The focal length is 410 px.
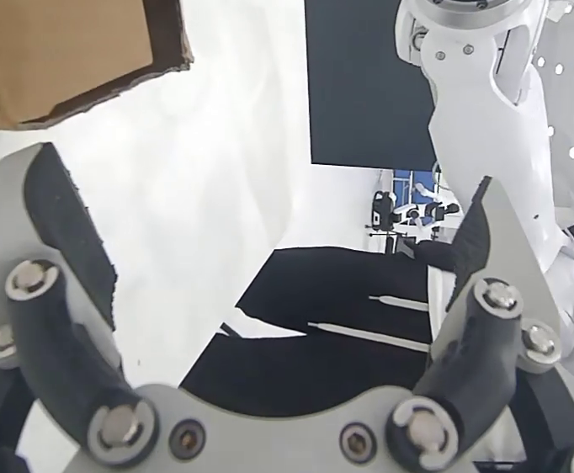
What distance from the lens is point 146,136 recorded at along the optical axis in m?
0.25

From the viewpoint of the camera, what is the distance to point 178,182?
28.7 centimetres

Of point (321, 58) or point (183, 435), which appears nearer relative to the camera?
point (183, 435)

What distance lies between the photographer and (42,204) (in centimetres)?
8.6

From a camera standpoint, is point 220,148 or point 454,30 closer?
point 454,30

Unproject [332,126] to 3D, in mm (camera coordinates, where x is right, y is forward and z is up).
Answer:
(132, 1121, 310)

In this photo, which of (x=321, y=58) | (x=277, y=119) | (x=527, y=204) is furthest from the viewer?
(x=321, y=58)

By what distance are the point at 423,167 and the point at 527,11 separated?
2.997ft

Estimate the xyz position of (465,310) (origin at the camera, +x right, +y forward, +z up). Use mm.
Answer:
(35, 84, -14)

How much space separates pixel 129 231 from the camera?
24.4 centimetres

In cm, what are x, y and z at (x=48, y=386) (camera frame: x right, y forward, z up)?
(-3.8, 6.7, -2.4)

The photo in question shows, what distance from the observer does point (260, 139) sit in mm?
417

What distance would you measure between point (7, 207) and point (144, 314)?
199 mm

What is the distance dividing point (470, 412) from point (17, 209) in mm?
92

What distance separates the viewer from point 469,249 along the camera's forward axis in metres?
0.10

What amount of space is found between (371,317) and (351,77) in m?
0.62

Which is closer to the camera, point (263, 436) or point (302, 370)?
point (263, 436)

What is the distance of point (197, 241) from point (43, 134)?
16.0 centimetres

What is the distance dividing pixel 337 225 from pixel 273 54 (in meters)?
3.87

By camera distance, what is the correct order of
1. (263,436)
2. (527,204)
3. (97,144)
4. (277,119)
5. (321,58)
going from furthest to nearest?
(321,58) > (277,119) > (527,204) > (97,144) > (263,436)

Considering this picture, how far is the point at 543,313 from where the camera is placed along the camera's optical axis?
3.44 inches

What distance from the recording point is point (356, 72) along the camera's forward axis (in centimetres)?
102.8

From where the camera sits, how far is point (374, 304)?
807 mm
